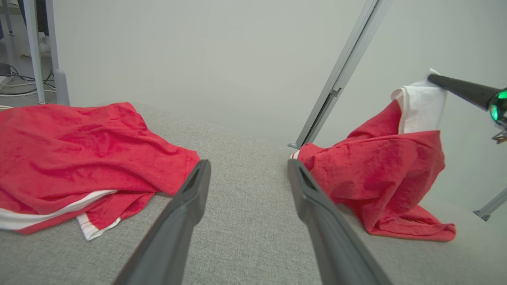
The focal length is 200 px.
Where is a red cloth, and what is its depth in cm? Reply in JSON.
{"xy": [375, 171], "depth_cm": 25.0}
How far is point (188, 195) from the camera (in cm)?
7.9
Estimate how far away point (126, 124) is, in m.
0.220
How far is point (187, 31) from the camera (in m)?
0.618
